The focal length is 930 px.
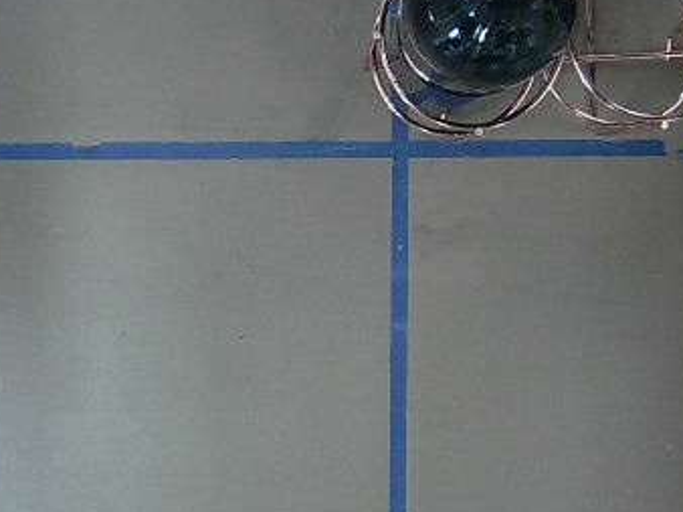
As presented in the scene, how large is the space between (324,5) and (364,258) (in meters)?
0.148

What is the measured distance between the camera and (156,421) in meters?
0.554

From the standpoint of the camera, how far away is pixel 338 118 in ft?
1.772

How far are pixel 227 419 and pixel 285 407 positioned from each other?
3.5 centimetres

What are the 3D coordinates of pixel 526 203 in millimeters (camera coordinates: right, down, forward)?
(108, -31, 546)

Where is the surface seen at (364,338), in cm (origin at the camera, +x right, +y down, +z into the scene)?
(1.4, 4.9, 55.1)

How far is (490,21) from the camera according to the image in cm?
36.0

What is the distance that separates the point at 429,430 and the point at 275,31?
25.0 cm

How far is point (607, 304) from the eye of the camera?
1.808ft

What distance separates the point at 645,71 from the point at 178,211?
0.283 meters

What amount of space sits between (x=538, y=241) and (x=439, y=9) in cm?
21.5

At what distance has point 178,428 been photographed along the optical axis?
55.4 centimetres

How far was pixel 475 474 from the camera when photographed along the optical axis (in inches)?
22.02

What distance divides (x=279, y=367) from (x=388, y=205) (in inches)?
4.52

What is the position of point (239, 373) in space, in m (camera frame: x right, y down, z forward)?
(-0.060, 0.069, 0.552)

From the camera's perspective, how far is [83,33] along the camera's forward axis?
1.751 ft

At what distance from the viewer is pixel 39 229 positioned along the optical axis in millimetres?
543

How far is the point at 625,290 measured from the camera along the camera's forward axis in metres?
0.551
